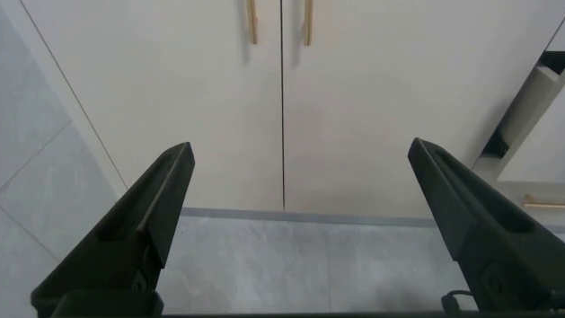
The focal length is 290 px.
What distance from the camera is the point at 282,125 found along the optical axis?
561 millimetres

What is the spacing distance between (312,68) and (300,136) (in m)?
0.14

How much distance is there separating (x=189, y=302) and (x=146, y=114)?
443 millimetres

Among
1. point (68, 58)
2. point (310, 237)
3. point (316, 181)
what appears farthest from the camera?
point (310, 237)

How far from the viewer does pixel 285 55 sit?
0.47 m

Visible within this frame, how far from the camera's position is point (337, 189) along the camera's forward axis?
2.204 ft

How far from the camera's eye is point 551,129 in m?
0.45

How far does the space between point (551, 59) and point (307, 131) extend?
15.80 inches

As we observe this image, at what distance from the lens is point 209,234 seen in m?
0.80

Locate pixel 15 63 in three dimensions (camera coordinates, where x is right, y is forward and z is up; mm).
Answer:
(-430, 468, 154)

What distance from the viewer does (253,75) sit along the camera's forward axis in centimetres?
49.2

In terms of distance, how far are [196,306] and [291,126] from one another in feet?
1.56

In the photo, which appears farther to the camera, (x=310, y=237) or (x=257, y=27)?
(x=310, y=237)

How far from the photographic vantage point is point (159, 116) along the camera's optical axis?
22.06 inches

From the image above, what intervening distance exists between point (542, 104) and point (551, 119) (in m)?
0.03

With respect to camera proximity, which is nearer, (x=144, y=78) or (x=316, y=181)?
(x=144, y=78)

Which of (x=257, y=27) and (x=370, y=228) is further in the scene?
(x=370, y=228)

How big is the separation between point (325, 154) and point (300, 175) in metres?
0.08

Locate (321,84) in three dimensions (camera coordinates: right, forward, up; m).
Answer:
(0.064, 0.498, 0.125)

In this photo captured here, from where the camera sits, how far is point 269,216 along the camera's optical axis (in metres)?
0.83

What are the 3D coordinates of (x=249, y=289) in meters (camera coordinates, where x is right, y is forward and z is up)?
(-0.081, 0.704, -0.316)

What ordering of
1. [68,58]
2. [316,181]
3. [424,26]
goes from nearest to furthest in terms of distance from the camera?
[424,26], [68,58], [316,181]

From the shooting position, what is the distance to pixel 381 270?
0.73 meters
